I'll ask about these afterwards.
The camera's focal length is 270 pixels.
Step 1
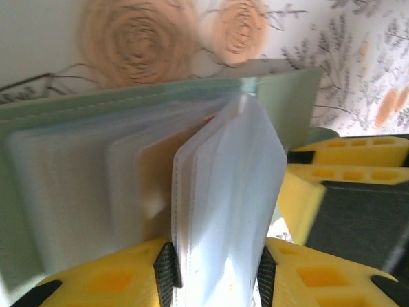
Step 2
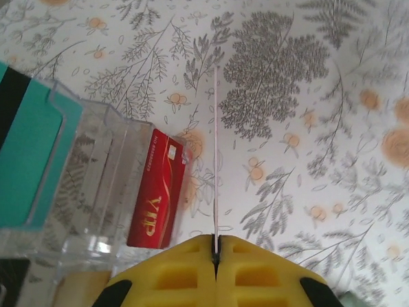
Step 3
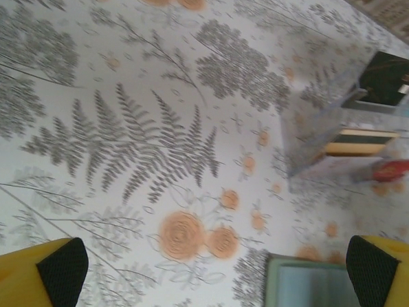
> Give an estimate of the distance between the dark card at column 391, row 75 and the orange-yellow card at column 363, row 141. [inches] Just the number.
2.5
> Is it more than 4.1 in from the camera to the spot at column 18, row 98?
yes
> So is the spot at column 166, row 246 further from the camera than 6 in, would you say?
yes
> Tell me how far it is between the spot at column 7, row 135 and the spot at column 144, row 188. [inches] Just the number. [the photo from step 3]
4.1
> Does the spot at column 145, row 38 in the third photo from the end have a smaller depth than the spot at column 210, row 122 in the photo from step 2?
yes
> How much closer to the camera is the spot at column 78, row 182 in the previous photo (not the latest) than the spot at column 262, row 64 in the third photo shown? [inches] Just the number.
2.7
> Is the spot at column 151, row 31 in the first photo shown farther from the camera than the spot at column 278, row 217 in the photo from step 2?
no
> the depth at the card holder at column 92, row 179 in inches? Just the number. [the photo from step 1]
3.3
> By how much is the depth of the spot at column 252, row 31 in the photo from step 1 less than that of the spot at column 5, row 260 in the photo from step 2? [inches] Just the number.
1.4
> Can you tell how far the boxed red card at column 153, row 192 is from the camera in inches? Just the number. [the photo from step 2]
7.8
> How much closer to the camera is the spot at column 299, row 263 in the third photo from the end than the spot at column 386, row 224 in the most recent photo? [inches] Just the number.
11.0
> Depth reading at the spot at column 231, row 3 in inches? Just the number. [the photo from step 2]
11.8
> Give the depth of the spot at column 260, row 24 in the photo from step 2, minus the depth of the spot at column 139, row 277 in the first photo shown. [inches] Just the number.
8.9
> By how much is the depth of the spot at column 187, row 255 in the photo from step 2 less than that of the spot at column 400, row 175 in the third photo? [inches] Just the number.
10.5
